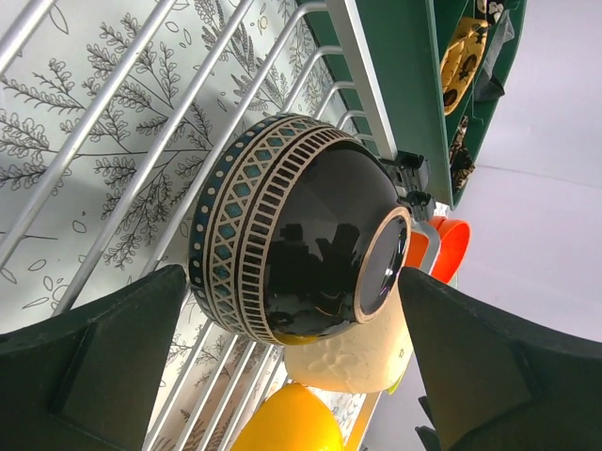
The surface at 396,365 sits 23.9 cm from the camera.
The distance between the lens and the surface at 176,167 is 18.3 cm.
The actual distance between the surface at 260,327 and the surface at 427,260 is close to 21.4 cm.
